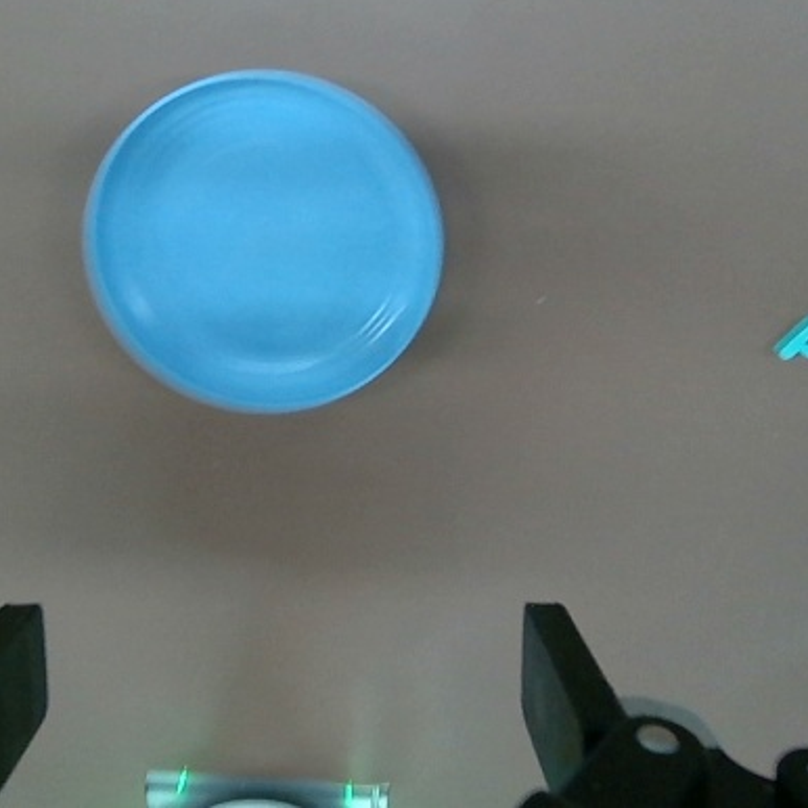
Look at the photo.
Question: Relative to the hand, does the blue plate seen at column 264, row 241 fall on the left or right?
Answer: left

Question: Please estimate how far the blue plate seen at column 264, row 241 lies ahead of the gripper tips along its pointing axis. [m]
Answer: 0.31 metres

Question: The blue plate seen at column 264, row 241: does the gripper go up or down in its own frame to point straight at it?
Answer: up

